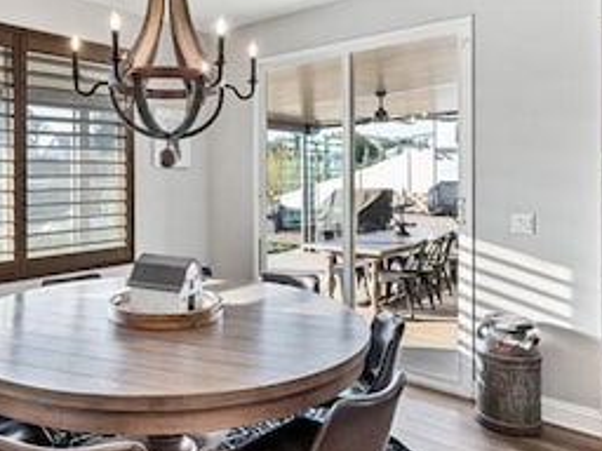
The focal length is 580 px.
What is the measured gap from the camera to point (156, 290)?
231 centimetres

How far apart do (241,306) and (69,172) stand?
2.21m

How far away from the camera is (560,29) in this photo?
11.3 feet

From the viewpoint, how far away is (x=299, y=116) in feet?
15.7

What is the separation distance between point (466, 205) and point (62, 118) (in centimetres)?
289

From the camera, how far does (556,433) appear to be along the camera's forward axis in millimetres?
3487

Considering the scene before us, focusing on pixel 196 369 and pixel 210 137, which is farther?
pixel 210 137

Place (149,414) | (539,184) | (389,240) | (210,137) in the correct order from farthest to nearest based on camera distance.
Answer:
(210,137) > (389,240) > (539,184) > (149,414)

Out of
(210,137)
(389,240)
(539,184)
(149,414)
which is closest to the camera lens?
(149,414)

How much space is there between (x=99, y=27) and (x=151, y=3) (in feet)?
7.30

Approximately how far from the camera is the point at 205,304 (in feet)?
7.96

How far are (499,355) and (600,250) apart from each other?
808mm

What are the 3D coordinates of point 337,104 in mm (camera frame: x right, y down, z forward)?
(252, -958, 4478)

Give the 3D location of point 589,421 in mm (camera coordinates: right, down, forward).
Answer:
(1551, 1056, 3500)

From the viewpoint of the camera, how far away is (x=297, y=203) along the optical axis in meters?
4.82

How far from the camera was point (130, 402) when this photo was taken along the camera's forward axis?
1.59m

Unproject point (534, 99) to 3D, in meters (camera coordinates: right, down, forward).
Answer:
(1.36, -0.77, 3.56)

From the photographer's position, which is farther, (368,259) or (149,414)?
(368,259)

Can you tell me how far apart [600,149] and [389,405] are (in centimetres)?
230

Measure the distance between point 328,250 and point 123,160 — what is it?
1.78 metres

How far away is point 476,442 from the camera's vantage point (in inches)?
130

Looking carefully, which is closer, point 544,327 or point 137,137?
point 544,327

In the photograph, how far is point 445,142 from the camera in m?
3.99
